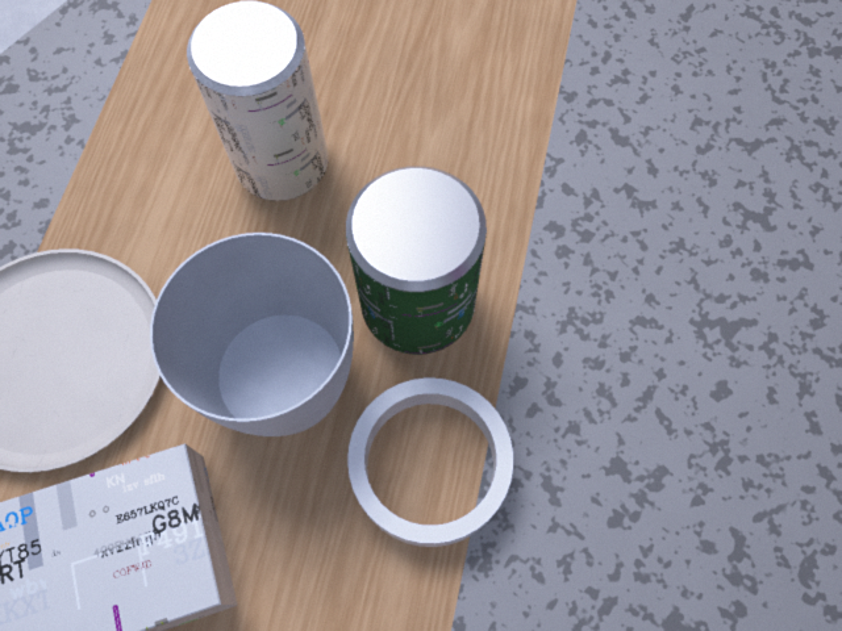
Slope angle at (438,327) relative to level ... 90°
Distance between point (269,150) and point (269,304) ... 9.5 cm
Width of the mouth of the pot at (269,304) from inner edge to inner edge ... 10.2 cm
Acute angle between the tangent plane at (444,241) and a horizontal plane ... 0°
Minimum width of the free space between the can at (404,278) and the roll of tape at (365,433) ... 2.1 cm
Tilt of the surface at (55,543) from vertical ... 90°
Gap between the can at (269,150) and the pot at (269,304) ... 7.1 cm
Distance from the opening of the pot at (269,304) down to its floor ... 8.9 cm
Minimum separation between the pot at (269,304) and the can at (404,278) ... 0.9 cm
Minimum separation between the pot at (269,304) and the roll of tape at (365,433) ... 1.7 cm
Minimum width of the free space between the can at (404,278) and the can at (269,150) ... 7.4 cm
